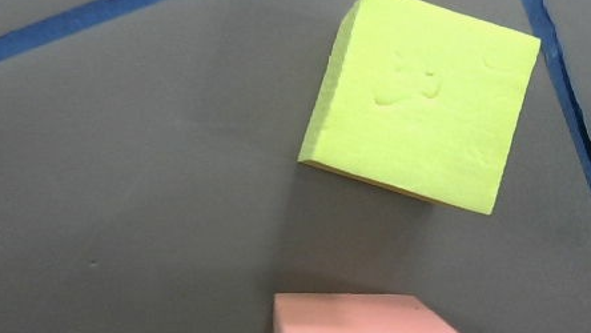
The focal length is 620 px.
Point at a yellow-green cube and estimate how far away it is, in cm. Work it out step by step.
Pixel: (425, 83)
Edge pixels: (393, 189), (448, 10)
Size in the image = √((448 − 393)² + (189 − 10)²) = 187 px
Real size ≈ 6.0 cm
Depth = focal length × real size / size in the image = 620 × 6.0 / 187 = 19.9 cm
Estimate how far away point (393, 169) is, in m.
0.199
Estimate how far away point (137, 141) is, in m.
0.255
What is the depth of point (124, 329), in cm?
25.7
